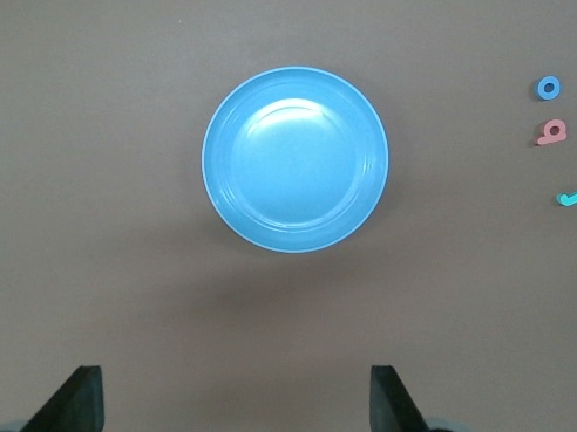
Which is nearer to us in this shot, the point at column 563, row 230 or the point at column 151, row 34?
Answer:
the point at column 151, row 34
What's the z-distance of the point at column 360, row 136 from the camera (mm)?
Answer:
approximately 492 mm
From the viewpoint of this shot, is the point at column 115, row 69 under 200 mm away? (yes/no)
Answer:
no
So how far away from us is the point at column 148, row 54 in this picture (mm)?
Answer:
approximately 472 mm
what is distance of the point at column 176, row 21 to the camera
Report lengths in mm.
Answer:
approximately 468 mm
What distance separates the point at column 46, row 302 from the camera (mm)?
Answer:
approximately 516 mm
